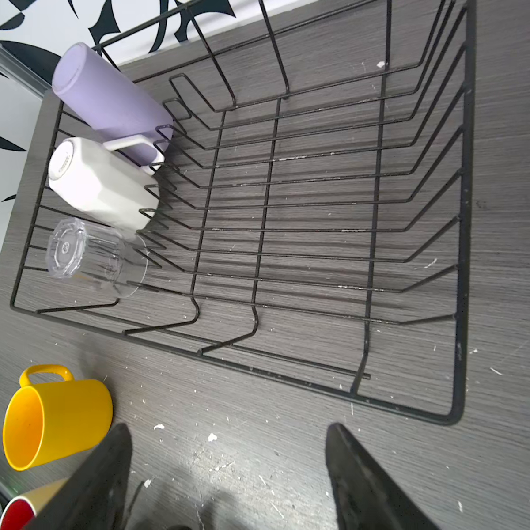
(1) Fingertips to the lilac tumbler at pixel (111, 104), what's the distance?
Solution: 35.4 cm.
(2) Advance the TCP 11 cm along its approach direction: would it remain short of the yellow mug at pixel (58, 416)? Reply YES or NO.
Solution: YES.
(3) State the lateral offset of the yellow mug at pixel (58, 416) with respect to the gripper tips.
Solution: Left 19.1 cm.
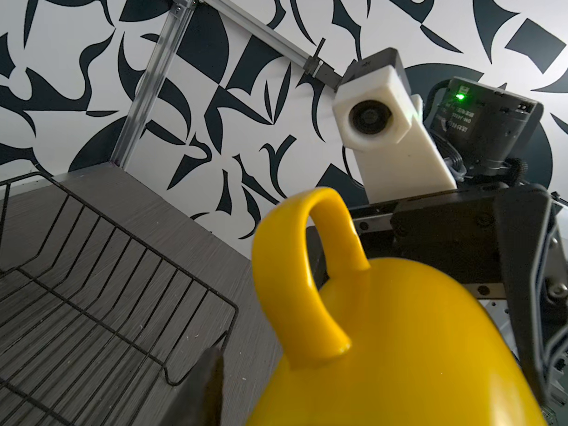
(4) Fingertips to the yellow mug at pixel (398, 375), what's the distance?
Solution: 4.4 cm.
